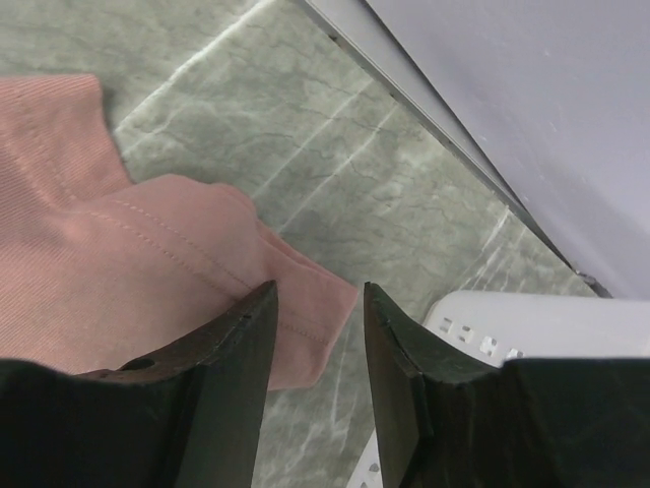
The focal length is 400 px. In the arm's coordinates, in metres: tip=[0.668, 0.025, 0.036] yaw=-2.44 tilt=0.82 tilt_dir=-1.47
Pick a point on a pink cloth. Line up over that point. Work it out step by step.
Pink cloth: pixel (116, 266)
Spot straight below the gripper: (306, 284)
Error right in the picture ≈ -0.066 m
Error up in the picture ≈ 0.021 m
Picture right, in the arm's axes = (cos(yaw), sin(yaw)) = (cos(-2.44), sin(-2.44)) = (-0.764, -0.645)
Picture up, in the arm's axes = (-sin(yaw), cos(yaw)) = (0.645, -0.764)
Move = error right × picture right + error up × picture up = -0.066 × (-0.764, -0.645) + 0.021 × (0.645, -0.764) = (0.064, 0.027) m
Goal = tip + move = (0.668, 0.025) + (0.064, 0.027) = (0.732, 0.052) m
Length of the move = √(0.064² + 0.027²) = 0.069 m
Lined up to begin with (within 0.02 m)? 0.069 ≥ 0.02, so no
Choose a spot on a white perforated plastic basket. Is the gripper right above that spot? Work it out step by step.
White perforated plastic basket: pixel (495, 327)
Spot straight below the gripper: (306, 284)
Error right in the picture ≈ 0.065 m
Error up in the picture ≈ -0.018 m
Picture right, in the arm's axes = (cos(yaw), sin(yaw)) = (cos(-2.44), sin(-2.44)) = (-0.764, -0.645)
Picture up, in the arm's axes = (-sin(yaw), cos(yaw)) = (0.645, -0.764)
Move = error right × picture right + error up × picture up = 0.065 × (-0.764, -0.645) + (-0.018) × (0.645, -0.764) = (-0.061, -0.028) m
Goal = tip + move = (0.668, 0.025) + (-0.061, -0.028) = (0.607, -0.003) m
Length of the move = √((-0.061)² + (-0.028)²) = 0.067 m
Lined up (within 0.02 m)? 0.067 ≥ 0.02, so no
